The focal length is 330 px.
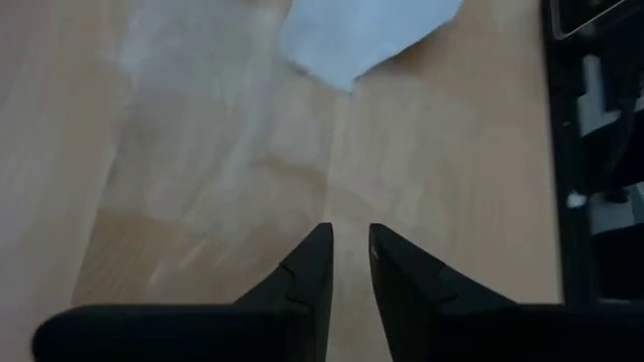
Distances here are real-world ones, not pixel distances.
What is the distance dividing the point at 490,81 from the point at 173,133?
159mm

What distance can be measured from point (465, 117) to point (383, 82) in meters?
0.04

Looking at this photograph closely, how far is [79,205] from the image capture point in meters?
0.12

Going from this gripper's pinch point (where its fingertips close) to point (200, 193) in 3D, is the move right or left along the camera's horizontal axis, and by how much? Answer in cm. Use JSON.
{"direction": "left", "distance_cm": 5.9}

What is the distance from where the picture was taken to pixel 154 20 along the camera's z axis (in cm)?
14.4

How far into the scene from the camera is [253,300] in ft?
0.20

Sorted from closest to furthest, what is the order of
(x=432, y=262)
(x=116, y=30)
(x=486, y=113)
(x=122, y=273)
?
1. (x=432, y=262)
2. (x=122, y=273)
3. (x=116, y=30)
4. (x=486, y=113)

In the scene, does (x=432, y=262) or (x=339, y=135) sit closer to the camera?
(x=432, y=262)

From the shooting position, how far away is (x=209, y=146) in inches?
5.33

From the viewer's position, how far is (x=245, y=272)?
127mm

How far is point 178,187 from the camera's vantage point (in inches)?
5.07

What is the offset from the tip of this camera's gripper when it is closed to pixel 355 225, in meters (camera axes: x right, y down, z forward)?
(0.003, -0.001, 0.030)

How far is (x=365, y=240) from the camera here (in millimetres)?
139

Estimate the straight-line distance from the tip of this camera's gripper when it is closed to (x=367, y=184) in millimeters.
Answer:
41

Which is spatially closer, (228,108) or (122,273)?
(122,273)

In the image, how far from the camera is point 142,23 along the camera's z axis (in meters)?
0.14

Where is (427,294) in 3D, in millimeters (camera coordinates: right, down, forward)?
(20, 22, 64)

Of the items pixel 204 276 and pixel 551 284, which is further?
pixel 551 284

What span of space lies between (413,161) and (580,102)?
0.323 feet

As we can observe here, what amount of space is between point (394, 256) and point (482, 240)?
0.09 m

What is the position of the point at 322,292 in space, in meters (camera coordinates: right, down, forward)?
(0.000, 0.024, 0.071)

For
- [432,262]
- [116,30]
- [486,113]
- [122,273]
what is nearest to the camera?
[432,262]

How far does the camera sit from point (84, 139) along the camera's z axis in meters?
0.13

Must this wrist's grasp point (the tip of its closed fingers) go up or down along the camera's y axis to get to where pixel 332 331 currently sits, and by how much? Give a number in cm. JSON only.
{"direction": "down", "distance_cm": 3.9}

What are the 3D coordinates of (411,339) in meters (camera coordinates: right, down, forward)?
(0.019, 0.035, 0.072)

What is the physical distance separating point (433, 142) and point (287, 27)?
0.09 meters

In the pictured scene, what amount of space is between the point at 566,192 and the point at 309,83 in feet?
0.46
